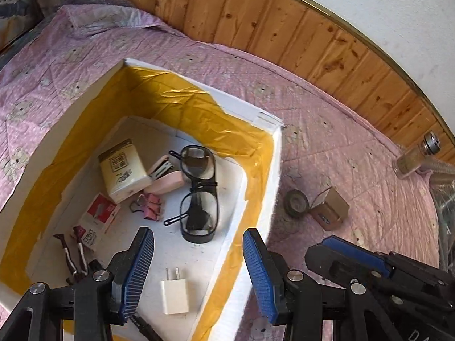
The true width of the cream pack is 5.5 centimeters.
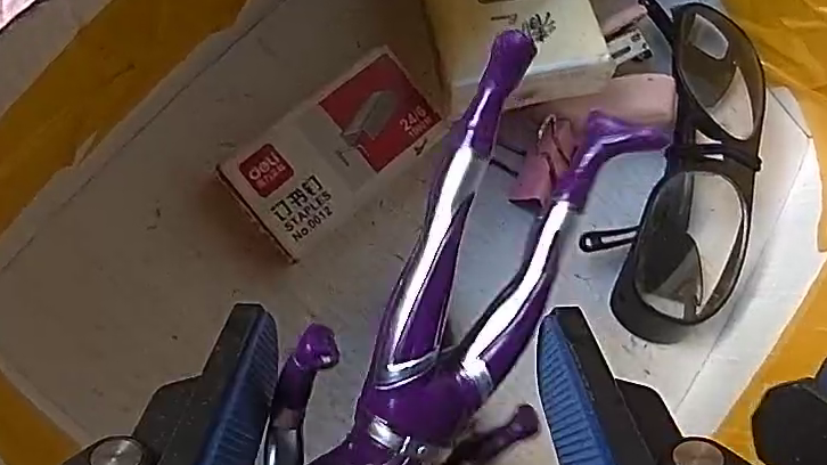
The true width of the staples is 3.6 centimeters.
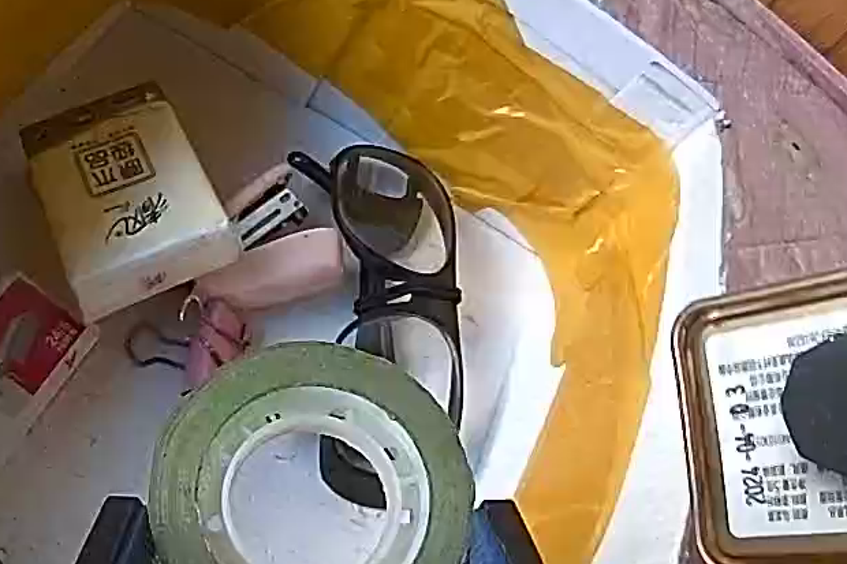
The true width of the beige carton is 5.3 centimeters.
